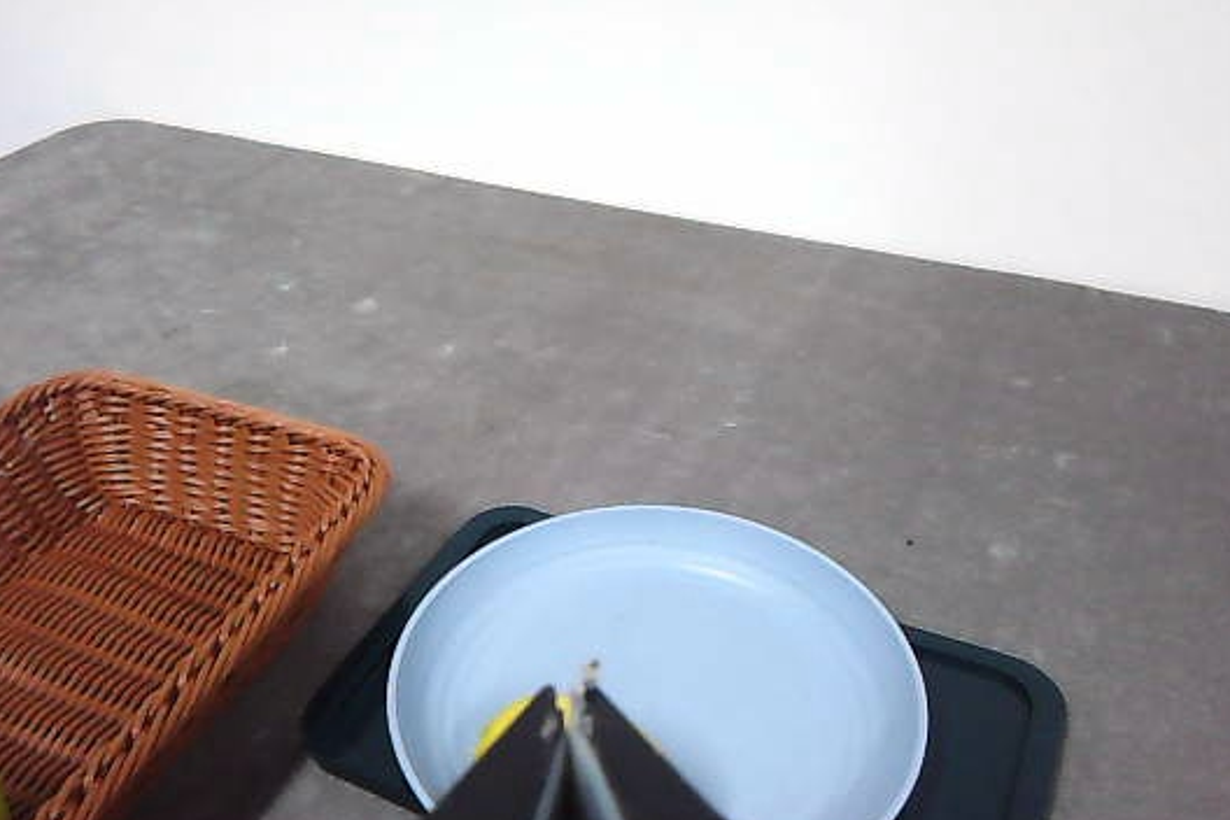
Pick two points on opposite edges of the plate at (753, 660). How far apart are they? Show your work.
Physical size: about 19.8 cm
Opposite edges: (405, 627), (926, 728)
Size in pixels = sqrt((926 - 405)^2 + (728 - 627)^2) = 531 px
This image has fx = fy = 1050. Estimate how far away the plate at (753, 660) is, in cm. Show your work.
Distance from the camera = focal length * physical size / size in pixels = 1050 * 19.8 / 531 = 39.2 cm
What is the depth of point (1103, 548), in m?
0.487
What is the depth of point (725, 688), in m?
0.418
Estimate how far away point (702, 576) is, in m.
0.459
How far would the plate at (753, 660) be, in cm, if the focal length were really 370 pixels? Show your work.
Distance from the camera = focal length * physical size / size in pixels = 370 * 19.8 / 531 = 13.8 cm
